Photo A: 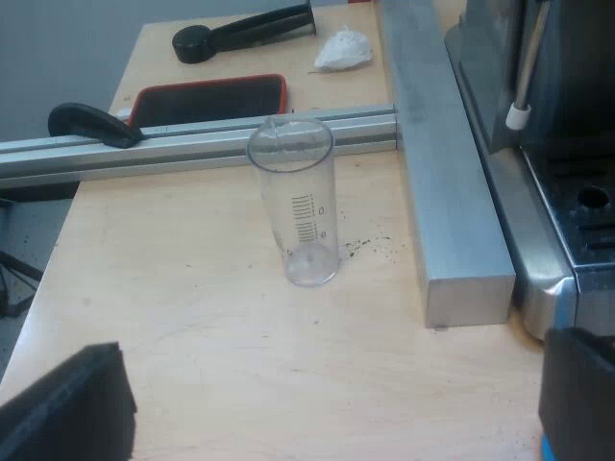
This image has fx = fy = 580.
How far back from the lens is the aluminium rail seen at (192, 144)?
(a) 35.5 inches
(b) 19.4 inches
b
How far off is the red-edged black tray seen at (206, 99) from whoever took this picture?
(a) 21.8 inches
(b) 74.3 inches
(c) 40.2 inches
a
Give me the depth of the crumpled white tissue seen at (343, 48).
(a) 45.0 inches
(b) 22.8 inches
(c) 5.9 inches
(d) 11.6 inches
b
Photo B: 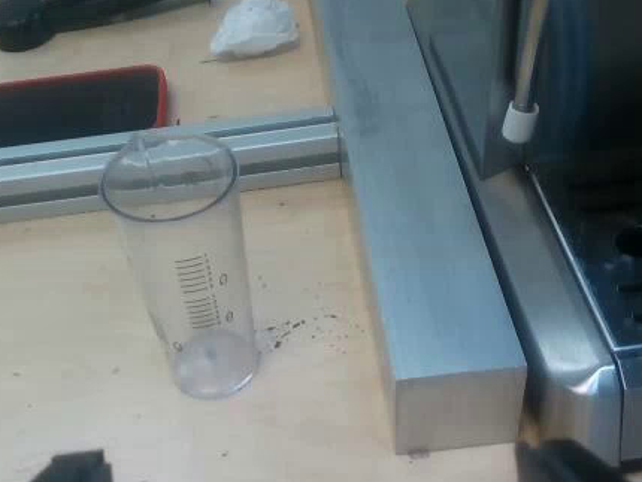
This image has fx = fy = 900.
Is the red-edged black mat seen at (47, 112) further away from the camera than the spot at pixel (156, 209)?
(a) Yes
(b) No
a
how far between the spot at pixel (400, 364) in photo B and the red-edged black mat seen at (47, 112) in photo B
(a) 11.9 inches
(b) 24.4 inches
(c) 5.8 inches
a
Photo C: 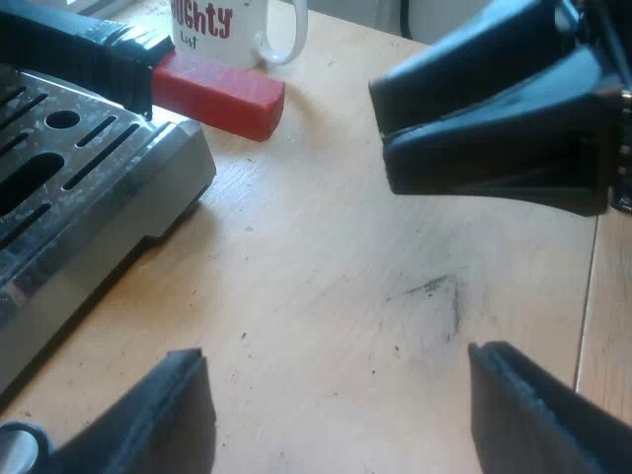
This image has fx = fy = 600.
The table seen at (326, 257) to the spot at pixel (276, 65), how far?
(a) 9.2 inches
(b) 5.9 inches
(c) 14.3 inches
a
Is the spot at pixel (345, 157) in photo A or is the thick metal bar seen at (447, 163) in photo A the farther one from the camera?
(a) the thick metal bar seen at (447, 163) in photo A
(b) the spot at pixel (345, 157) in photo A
b
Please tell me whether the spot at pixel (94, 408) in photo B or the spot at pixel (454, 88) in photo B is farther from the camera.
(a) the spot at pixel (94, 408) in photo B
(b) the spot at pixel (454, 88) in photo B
b
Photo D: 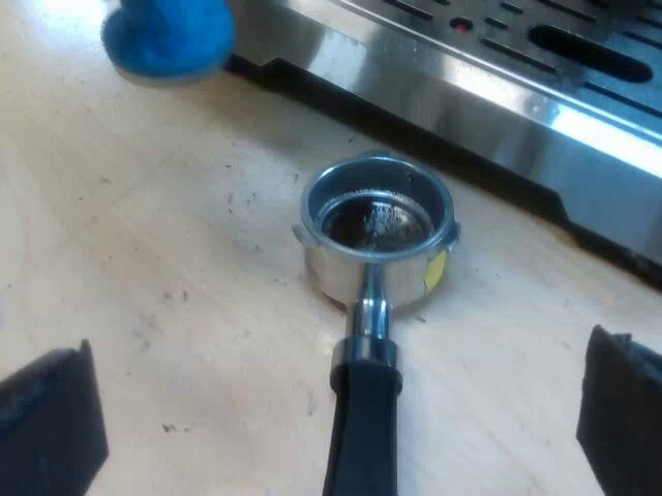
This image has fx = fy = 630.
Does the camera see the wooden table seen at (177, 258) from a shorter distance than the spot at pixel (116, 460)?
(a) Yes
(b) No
b
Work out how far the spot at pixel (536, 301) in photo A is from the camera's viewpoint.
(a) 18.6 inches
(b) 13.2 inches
b
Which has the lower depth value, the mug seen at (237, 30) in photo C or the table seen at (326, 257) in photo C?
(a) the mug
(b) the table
b
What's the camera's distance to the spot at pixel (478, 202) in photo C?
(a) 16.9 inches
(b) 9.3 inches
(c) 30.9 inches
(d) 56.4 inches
a
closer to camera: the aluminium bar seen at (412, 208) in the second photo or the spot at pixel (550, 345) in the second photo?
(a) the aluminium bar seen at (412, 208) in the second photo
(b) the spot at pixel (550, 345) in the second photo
b
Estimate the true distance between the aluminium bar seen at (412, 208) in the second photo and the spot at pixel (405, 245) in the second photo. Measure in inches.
1.0 inches
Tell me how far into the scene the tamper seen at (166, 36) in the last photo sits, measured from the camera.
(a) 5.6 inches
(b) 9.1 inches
b
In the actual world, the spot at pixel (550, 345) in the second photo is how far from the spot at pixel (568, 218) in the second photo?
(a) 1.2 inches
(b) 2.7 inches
b
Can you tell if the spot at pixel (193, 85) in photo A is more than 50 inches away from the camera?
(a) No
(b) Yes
a
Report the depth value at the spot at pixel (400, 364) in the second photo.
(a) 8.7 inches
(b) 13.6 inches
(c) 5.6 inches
b
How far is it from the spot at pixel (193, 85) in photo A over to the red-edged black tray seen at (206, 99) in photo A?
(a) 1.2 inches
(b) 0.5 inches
a
